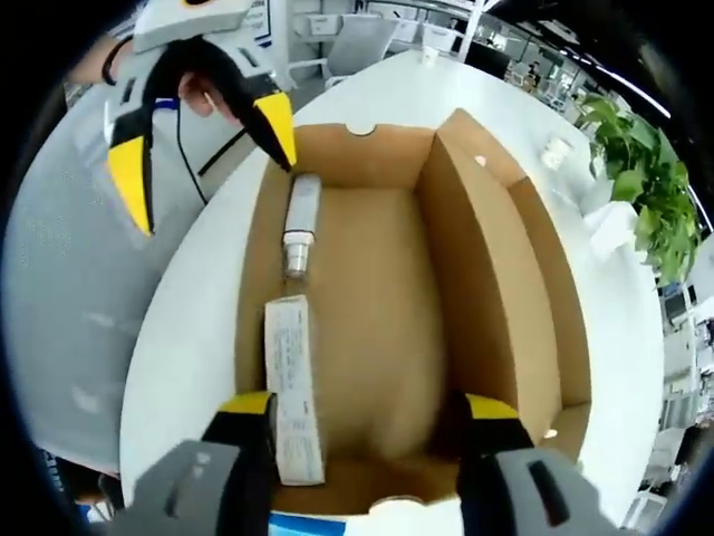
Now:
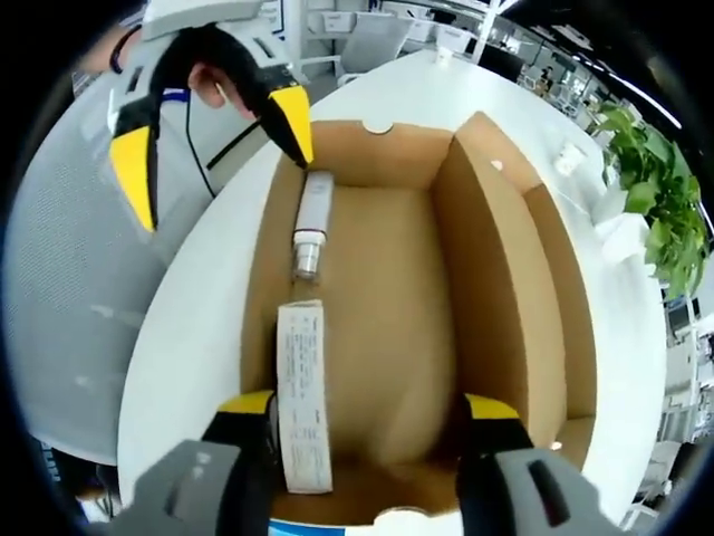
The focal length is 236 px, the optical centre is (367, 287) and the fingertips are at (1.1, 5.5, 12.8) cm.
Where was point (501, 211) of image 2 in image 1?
[484, 206]
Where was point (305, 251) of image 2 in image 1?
[294, 252]
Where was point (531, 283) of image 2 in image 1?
[516, 274]
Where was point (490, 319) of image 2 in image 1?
[477, 312]
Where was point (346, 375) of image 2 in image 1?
[336, 369]
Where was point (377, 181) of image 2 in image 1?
[363, 182]
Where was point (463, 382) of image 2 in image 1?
[455, 375]
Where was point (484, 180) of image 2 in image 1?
[466, 176]
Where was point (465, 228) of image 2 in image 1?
[449, 223]
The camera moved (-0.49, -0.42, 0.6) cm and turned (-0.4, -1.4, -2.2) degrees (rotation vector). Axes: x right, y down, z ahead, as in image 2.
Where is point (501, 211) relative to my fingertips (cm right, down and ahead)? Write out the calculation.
Match in image 1: (484, 206)
Lens distortion: too large to triangulate
Depth ≈ 16.1 cm
Right of the camera ≈ 10.8 cm
Down from the camera ≈ -6.1 cm
Offset = (right, down, depth) − fingertips = (10.8, -6.1, 16.1) − (1.1, 5.5, 12.8) = (9.7, -11.6, 3.3) cm
Would closing now pinch that exact spot? no
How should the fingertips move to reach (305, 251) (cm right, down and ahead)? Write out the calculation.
Match in image 1: (294, 252)
Lens distortion: small
With the camera's turn undone = (294, 252) rotated by (0.4, 1.4, 2.2) degrees = (302, 248)
Parallax in x = 302 − 305 = -3 px, too small to triangulate
Depth ≈ 19.1 cm
Right of the camera ≈ -5.2 cm
Down from the camera ≈ -3.0 cm
Offset = (right, down, depth) − fingertips = (-5.2, -3.0, 19.1) − (1.1, 5.5, 12.8) = (-6.3, -8.5, 6.3) cm
Would closing now pinch that exact spot? no
